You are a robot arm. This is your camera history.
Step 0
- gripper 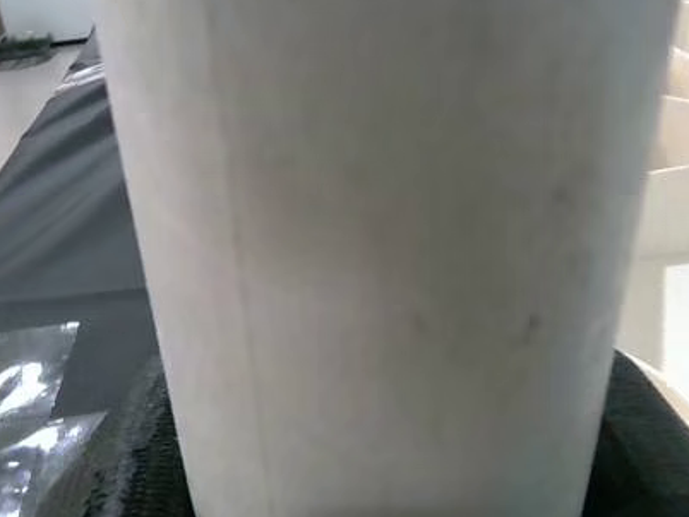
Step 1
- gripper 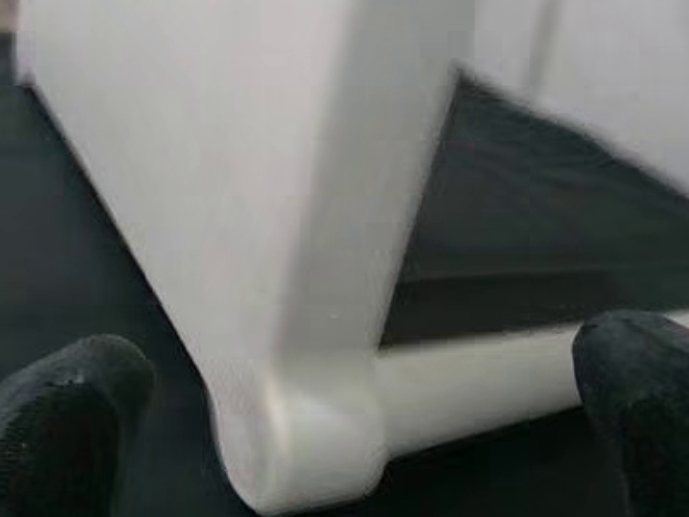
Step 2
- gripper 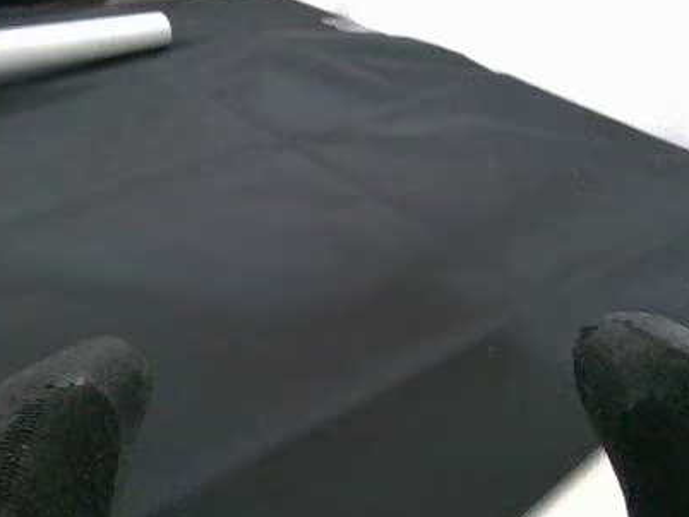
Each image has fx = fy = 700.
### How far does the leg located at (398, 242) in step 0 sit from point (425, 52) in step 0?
14mm

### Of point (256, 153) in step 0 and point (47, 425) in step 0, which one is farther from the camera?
point (47, 425) in step 0

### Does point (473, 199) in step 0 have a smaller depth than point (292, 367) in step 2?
yes

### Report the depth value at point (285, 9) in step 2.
855mm

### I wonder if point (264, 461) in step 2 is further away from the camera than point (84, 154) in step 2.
no

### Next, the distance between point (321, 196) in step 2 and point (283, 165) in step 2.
53mm

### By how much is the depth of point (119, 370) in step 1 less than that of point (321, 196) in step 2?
356mm

